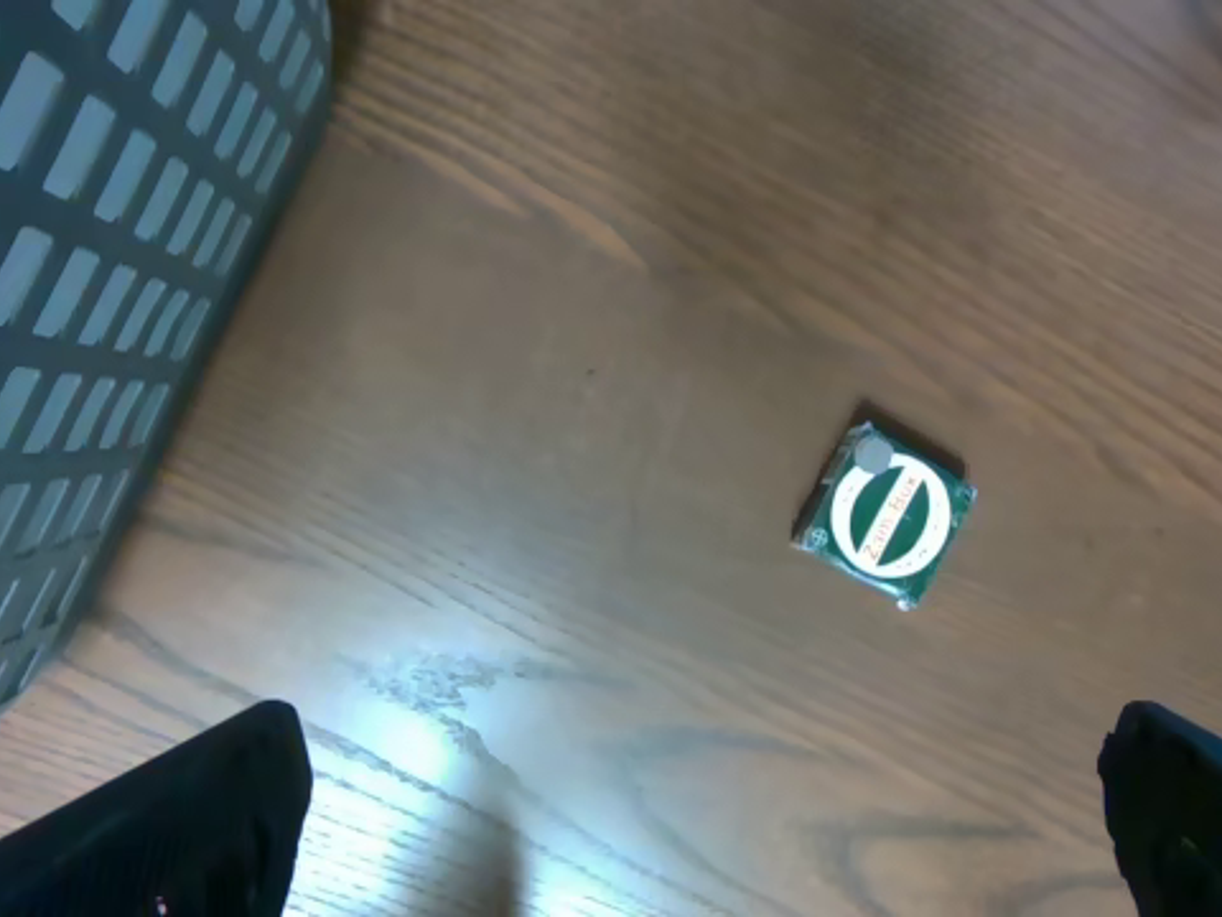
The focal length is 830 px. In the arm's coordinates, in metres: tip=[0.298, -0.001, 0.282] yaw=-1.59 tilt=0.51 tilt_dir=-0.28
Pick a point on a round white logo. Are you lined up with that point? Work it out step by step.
Round white logo: pixel (864, 551)
Going straight down, the gripper lands at: (606, 554)
Gap right in the picture ≈ 0.115 m
Gap up in the picture ≈ 0.003 m
Picture right, in the arm's axes = (cos(yaw), sin(yaw)) = (cos(-1.59), sin(-1.59)) = (-0.019, -1.000)
Picture up, in the arm's axes = (-sin(yaw), cos(yaw)) = (1.000, -0.019)
Move = gap right × picture right + gap up × picture up = 0.115 × (-0.019, -1.000) + 0.003 × (1.000, -0.019) = (0.001, -0.115) m
Target = tip + move = (0.298, -0.001) + (0.001, -0.115) = (0.299, -0.116) m
Distance to move = √(0.001² + (-0.115)²) = 0.115 m
Lined up (within 0.02 m)? 0.115 ≥ 0.02, so no
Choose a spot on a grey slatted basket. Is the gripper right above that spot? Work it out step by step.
Grey slatted basket: pixel (100, 126)
Going straight down, the gripper lands at: (606, 554)
Gap right in the picture ≈ -0.137 m
Gap up in the picture ≈ 0.122 m
Picture right, in the arm's axes = (cos(yaw), sin(yaw)) = (cos(-1.59), sin(-1.59)) = (-0.019, -1.000)
Picture up, in the arm's axes = (-sin(yaw), cos(yaw)) = (1.000, -0.019)
Move = gap right × picture right + gap up × picture up = -0.137 × (-0.019, -1.000) + 0.122 × (1.000, -0.019) = (0.125, 0.135) m
Target = tip + move = (0.298, -0.001) + (0.125, 0.135) = (0.423, 0.134) m
Distance to move = √(0.125² + 0.135²) = 0.184 m
Lined up (within 0.02 m)? 0.184 ≥ 0.02, so no
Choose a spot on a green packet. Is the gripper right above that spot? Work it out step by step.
Green packet: pixel (887, 508)
Going straight down, the gripper lands at: (606, 554)
Gap right in the picture ≈ 0.126 m
Gap up in the picture ≈ 0.023 m
Picture right, in the arm's axes = (cos(yaw), sin(yaw)) = (cos(-1.59), sin(-1.59)) = (-0.019, -1.000)
Picture up, in the arm's axes = (-sin(yaw), cos(yaw)) = (1.000, -0.019)
Move = gap right × picture right + gap up × picture up = 0.126 × (-0.019, -1.000) + 0.023 × (1.000, -0.019) = (0.021, -0.126) m
Target = tip + move = (0.298, -0.001) + (0.021, -0.126) = (0.319, -0.127) m
Distance to move = √(0.021² + (-0.126)²) = 0.128 m
Lined up (within 0.02 m)? 0.128 ≥ 0.02, so no
